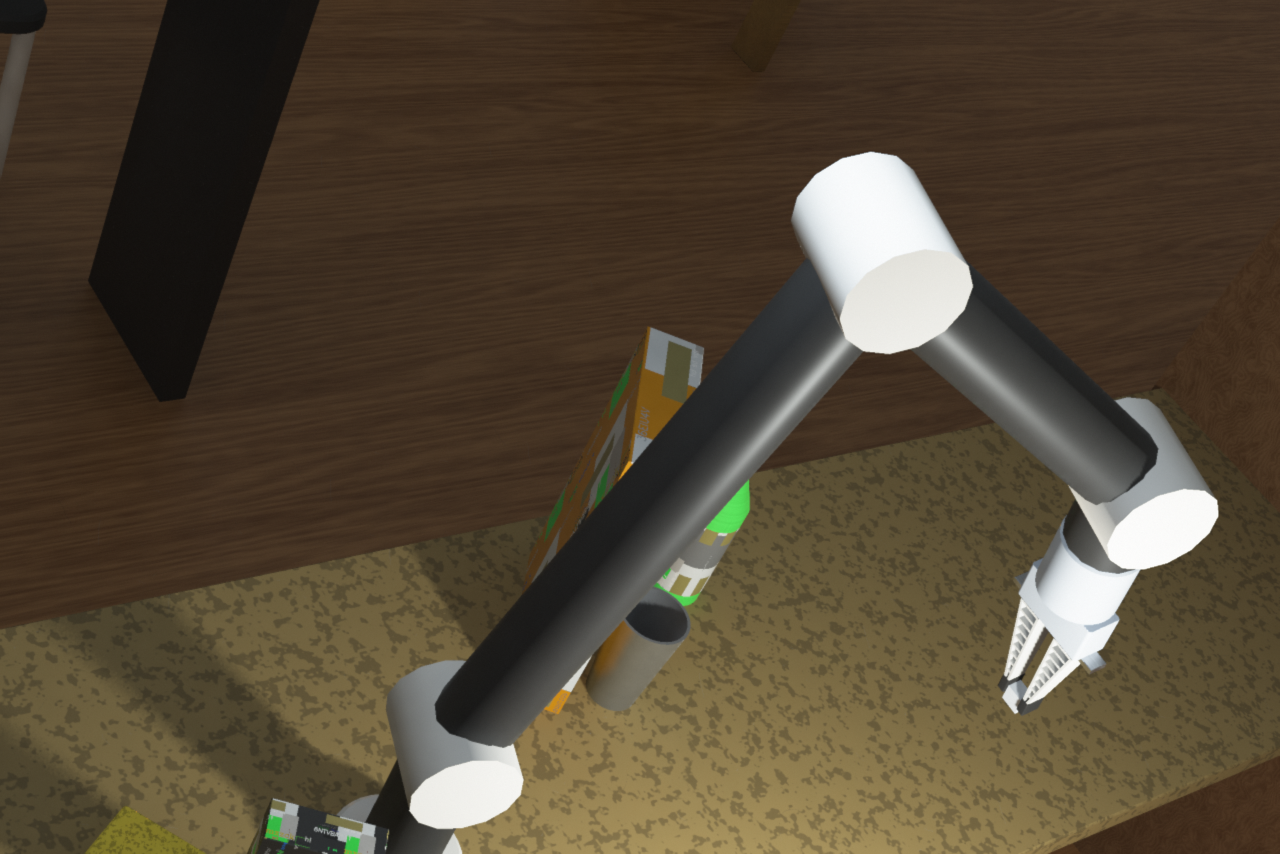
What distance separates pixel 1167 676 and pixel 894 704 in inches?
15.58

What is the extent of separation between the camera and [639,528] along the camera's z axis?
55.72 inches

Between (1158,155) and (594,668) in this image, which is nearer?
(594,668)

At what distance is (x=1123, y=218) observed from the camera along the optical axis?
4.488 metres

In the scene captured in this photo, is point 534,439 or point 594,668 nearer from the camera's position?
point 594,668

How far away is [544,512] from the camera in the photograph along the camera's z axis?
10.033ft

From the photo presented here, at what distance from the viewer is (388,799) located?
1.606 metres

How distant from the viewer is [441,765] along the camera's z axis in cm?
152.2

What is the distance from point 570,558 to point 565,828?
434 millimetres

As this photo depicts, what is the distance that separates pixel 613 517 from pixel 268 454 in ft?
5.184

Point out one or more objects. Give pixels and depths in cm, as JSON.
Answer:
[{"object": "block", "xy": [1015, 694], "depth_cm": 175.7}]

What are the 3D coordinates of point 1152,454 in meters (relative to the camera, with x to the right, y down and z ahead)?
(0.378, 0.020, 1.500)

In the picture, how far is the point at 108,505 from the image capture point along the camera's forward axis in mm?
2732

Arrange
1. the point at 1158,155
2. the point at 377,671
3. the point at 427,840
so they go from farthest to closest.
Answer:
the point at 1158,155, the point at 377,671, the point at 427,840

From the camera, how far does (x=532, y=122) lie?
12.576 ft

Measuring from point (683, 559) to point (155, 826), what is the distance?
2.052ft

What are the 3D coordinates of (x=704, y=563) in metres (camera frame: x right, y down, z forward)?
(0.064, 0.136, 2.028)

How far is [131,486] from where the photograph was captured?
9.097 ft
